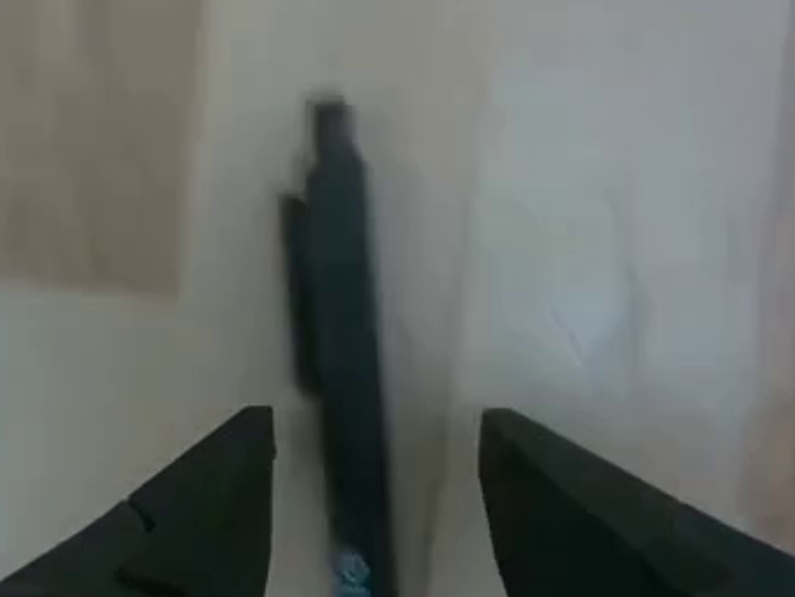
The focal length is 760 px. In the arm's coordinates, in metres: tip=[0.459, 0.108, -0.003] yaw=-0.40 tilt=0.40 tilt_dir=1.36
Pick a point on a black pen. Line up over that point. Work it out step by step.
Black pen: pixel (350, 374)
Going straight down, the gripper lands at: (379, 431)
Error right in the picture ≈ -0.005 m
Error up in the picture ≈ 0.009 m
Picture right, in the arm's axes = (cos(yaw), sin(yaw)) = (cos(-0.40), sin(-0.40)) = (0.921, -0.389)
Picture up, in the arm's axes = (-sin(yaw), cos(yaw)) = (0.389, 0.921)
Move = error right * picture right + error up * picture up = -0.005 * (0.921, -0.389) + 0.009 * (0.389, 0.921) = (-0.001, 0.010) m
Goal = tip + move = (0.459, 0.108) + (-0.001, 0.010) = (0.458, 0.118) m
Length of the move = sqrt((-0.001)^2 + 0.010^2) = 0.010 m
Lined up before moving (within 0.02 m)? 0.010 < 0.02, so yes
